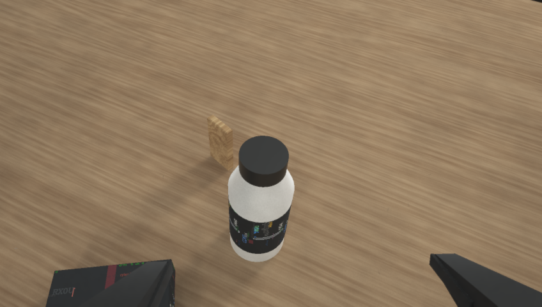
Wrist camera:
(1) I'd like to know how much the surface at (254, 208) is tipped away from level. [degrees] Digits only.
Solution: 67
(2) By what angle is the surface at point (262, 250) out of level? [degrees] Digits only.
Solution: 90
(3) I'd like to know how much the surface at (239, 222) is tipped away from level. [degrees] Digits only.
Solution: 90
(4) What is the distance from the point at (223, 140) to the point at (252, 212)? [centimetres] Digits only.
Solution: 10.0
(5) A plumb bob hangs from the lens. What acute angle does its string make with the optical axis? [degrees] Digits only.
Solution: 40
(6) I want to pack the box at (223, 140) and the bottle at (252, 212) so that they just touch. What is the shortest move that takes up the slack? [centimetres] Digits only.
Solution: 4.9
